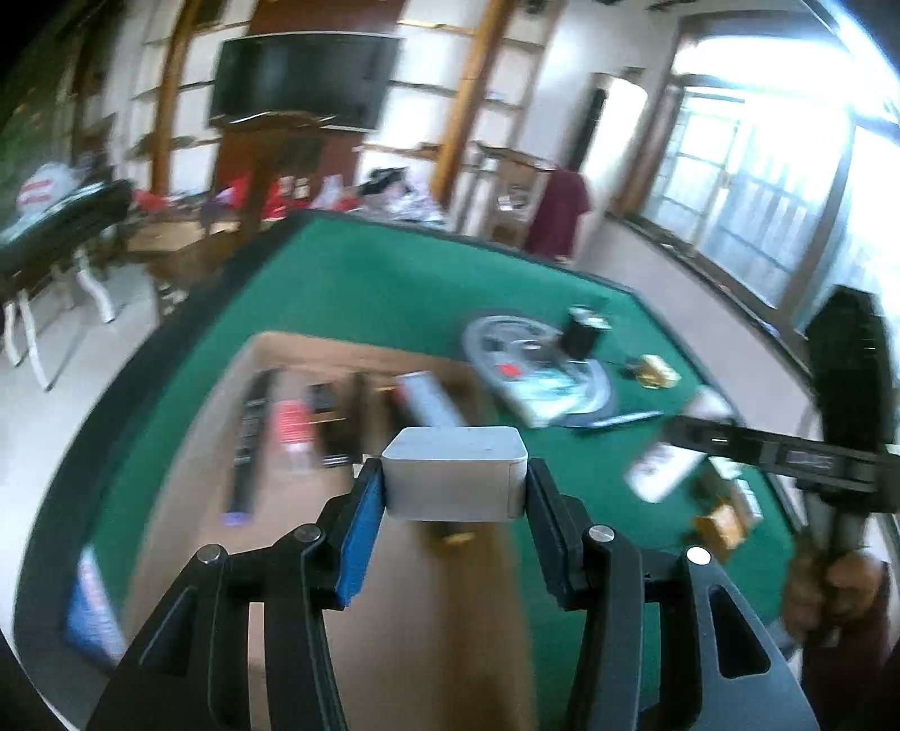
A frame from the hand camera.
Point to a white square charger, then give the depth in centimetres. (454, 473), 10.8 centimetres
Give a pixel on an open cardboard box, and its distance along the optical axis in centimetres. (291, 511), 19.5 centimetres
